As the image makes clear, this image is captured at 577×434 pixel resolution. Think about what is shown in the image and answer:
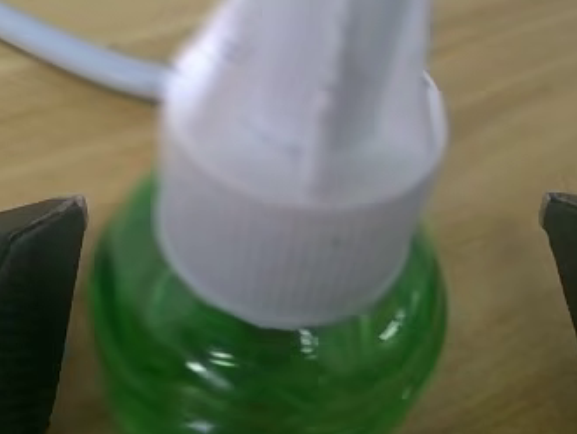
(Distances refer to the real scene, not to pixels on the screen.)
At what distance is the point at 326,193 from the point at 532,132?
0.118 metres

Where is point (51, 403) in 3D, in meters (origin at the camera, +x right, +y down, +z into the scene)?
(-0.028, 0.022, 0.081)

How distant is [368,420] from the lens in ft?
0.298

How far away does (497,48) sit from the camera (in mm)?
186

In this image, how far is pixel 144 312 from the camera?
85 millimetres

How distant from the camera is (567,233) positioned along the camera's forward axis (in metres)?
0.098

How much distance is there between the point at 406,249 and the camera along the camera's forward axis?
7.7cm

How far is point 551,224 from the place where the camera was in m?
0.102

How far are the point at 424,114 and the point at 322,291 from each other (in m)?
0.020

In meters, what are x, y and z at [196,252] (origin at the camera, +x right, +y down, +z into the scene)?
(-0.009, 0.003, 0.070)

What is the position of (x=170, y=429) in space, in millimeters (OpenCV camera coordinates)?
(-15, 27, 89)

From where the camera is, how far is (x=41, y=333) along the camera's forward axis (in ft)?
0.260

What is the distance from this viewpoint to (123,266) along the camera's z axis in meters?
0.084

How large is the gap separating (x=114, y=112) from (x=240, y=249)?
0.090m

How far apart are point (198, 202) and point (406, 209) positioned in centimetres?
2.0

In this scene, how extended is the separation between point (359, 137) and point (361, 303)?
2.0cm

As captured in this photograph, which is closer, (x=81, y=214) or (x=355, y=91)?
(x=355, y=91)

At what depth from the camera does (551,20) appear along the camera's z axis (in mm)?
198
